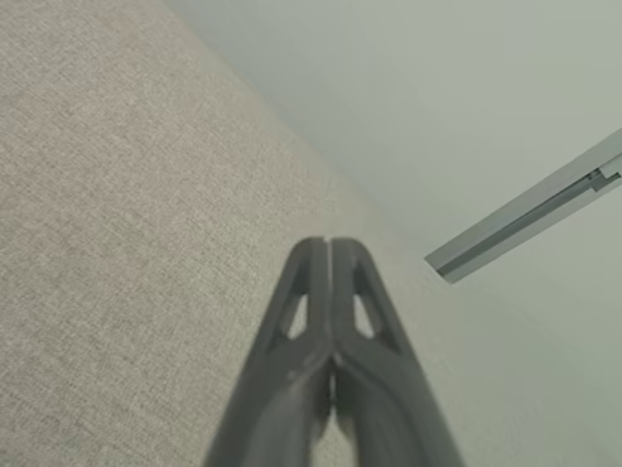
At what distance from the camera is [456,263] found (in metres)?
0.867

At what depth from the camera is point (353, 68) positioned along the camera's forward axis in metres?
0.710

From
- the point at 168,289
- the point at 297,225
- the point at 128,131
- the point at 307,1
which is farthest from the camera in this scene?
the point at 307,1

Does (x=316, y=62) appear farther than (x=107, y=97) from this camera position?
Yes

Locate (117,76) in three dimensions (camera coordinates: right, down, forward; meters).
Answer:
(-0.087, -0.070, 0.282)

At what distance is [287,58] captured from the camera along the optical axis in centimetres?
71.4

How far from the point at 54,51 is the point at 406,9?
0.484 m

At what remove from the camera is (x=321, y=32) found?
2.261ft

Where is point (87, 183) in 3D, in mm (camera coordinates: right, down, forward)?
(-81, -18, 232)

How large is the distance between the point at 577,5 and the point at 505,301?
42.7cm

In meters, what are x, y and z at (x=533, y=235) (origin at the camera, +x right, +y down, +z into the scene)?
(0.294, 0.004, 0.825)

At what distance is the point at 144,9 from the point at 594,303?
0.753 metres

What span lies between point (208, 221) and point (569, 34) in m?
0.542

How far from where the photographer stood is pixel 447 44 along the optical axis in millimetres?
678

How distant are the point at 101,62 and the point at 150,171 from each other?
2.35 inches

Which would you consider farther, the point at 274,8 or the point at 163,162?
the point at 274,8

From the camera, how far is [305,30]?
2.268 feet

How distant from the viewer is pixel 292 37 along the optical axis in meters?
0.698

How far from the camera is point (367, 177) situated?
2.587 ft

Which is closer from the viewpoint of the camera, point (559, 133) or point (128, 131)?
point (128, 131)

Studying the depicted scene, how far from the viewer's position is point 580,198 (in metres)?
0.782

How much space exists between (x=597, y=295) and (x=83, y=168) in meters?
0.799

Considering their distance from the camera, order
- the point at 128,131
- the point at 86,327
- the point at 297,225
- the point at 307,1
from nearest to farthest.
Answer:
the point at 86,327
the point at 128,131
the point at 297,225
the point at 307,1
